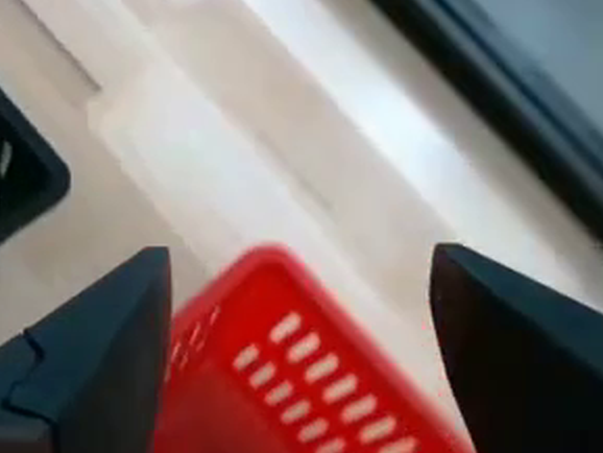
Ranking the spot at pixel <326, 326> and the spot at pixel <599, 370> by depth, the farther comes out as the spot at pixel <326, 326>.
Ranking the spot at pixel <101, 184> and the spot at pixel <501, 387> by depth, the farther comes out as the spot at pixel <101, 184>.
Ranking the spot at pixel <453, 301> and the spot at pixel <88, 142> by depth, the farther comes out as the spot at pixel <88, 142>.
